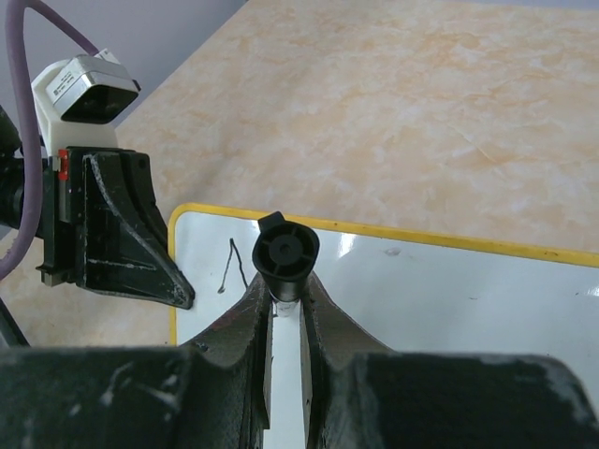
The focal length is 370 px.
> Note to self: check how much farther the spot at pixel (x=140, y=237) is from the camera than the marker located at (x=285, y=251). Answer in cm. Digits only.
17.3
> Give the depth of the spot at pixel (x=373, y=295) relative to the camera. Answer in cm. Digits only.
19.8
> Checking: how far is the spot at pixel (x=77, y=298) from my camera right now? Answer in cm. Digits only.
44.8
